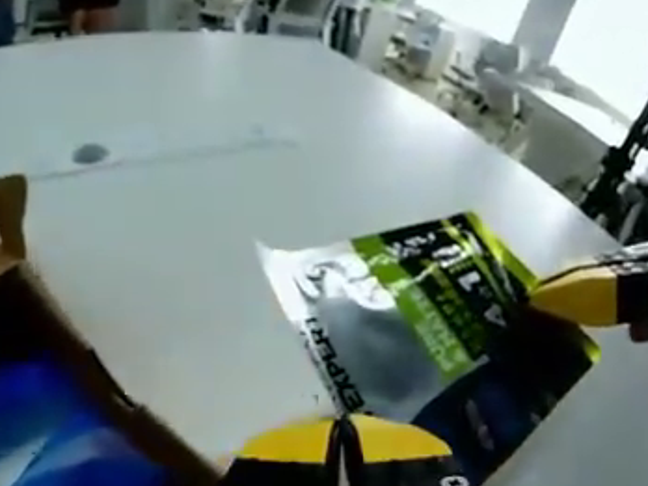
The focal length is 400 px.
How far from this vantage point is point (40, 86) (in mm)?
456

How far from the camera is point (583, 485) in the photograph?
0.201 m

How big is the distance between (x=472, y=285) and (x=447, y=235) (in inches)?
1.25

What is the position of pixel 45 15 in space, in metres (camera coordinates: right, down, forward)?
(-1.995, -1.589, 1.914)

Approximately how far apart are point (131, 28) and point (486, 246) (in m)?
2.933

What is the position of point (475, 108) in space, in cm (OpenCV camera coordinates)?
(148.9, -133.4, 354.6)

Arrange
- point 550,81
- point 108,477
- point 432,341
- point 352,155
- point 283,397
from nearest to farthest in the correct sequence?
point 108,477
point 432,341
point 283,397
point 352,155
point 550,81

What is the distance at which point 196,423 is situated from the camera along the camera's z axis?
0.195 m

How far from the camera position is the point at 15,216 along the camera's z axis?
13.9 centimetres

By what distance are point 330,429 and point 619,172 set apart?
906 mm

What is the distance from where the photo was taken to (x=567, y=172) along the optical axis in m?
1.893

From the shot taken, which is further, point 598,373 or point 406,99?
point 406,99

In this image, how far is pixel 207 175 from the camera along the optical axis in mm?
381

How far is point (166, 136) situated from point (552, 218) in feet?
1.790

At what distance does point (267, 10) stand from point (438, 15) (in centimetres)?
270.8

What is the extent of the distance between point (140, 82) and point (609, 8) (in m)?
5.036

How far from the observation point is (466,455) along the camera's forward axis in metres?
0.130

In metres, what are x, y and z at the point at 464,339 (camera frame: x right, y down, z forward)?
(0.060, 0.042, 0.159)

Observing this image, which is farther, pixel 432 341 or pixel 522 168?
pixel 522 168

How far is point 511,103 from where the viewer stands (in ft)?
10.388

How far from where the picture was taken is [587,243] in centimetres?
50.7

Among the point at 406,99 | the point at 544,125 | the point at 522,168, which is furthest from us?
the point at 544,125
